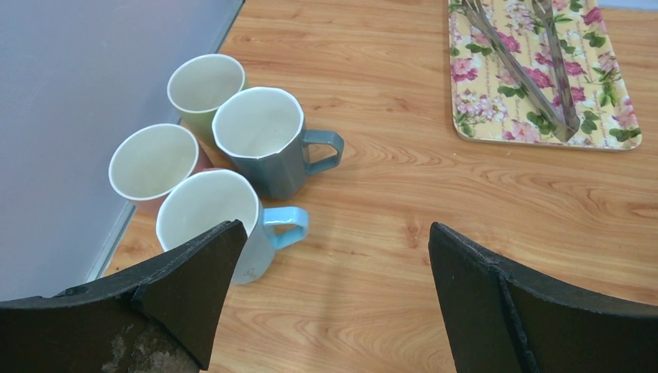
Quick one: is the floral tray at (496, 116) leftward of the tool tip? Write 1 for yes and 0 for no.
0

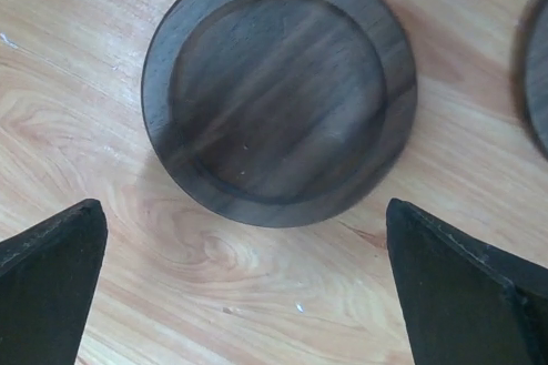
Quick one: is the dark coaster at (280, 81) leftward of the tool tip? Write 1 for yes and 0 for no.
0

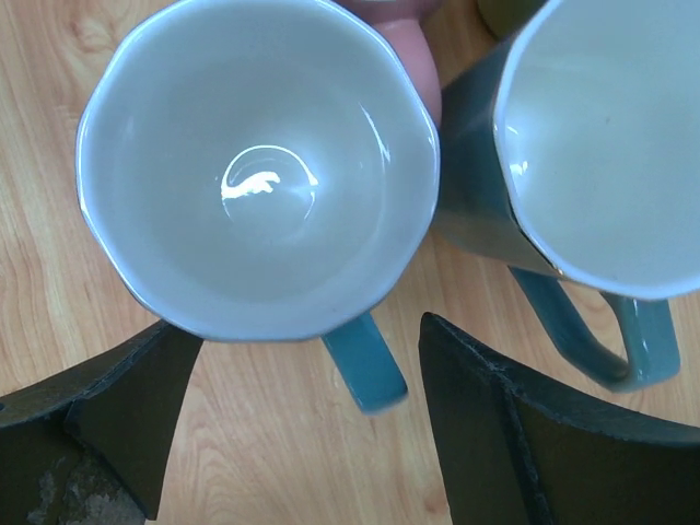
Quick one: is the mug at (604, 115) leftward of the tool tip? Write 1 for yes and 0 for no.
0

